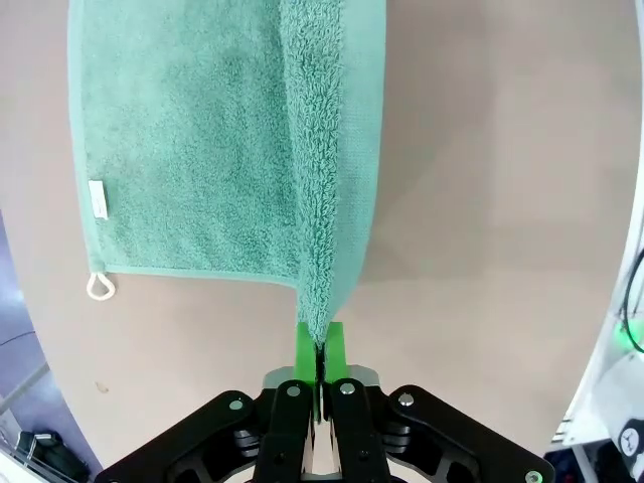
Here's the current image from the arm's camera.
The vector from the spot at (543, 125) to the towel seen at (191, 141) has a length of 23.6 centimeters.
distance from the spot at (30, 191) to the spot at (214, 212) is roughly 21.7 centimeters
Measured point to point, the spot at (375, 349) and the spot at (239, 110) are 19.8 centimeters apart.
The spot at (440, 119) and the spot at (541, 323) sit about 17.0 centimeters from each other.
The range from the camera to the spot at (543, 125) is 19.4 centimeters.
